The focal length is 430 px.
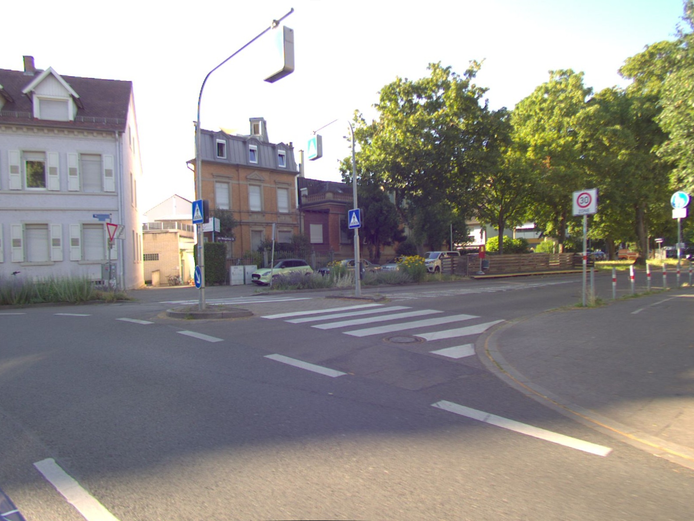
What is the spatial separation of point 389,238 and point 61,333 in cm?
2842

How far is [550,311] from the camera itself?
38.2 ft

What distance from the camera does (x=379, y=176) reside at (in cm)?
2546

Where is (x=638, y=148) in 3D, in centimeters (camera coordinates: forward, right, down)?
(3215, 2060, -769)

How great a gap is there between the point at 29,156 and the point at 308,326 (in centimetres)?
2045

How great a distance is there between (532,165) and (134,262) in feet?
84.8

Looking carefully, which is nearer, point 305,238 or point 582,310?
point 582,310

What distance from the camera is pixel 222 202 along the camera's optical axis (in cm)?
2917

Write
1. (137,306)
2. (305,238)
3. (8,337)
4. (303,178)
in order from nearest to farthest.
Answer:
(8,337)
(137,306)
(305,238)
(303,178)

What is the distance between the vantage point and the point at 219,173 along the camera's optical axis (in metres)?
29.0

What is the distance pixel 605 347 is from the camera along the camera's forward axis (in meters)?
6.86

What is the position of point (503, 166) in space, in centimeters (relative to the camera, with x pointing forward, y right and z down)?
(2703, 945, -553)

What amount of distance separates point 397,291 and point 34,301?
45.7 feet

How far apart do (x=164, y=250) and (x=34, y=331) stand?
129 ft

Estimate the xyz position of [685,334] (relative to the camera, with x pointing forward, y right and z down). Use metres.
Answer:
(7.33, 5.41, 1.16)

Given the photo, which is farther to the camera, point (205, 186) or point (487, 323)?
point (205, 186)

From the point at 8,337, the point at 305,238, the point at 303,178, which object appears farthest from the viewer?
the point at 303,178

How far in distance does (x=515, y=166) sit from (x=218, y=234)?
1860 cm

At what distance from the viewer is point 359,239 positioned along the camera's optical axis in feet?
116

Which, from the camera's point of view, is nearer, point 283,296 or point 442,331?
point 442,331

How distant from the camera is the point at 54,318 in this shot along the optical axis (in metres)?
11.2

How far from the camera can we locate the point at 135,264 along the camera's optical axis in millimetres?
27726

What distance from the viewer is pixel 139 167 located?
108 ft
